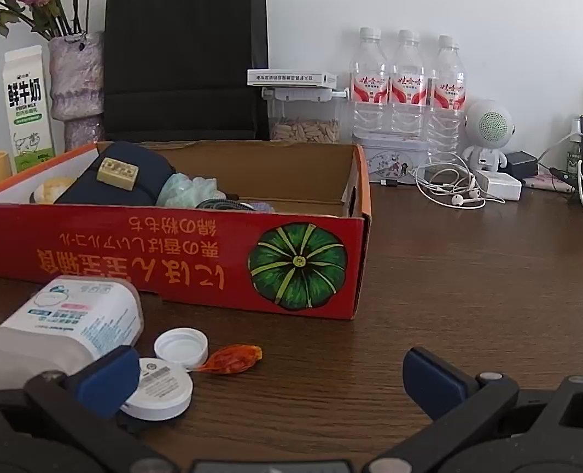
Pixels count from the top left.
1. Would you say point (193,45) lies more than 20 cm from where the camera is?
yes
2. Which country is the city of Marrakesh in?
Marrakesh is in Morocco.
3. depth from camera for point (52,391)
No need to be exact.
7 cm
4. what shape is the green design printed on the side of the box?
Roughly round
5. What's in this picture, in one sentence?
A gripper's view of a dark wooden table with an open red cardboard box of assorted items, some small objects in front of it, and water bottles, a camera-like device and cables behind.
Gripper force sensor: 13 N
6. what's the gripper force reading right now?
The gripper force sensor reads 13 N.
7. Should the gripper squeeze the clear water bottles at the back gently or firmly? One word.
Gently
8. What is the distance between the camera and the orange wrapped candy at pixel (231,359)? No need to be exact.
21 cm
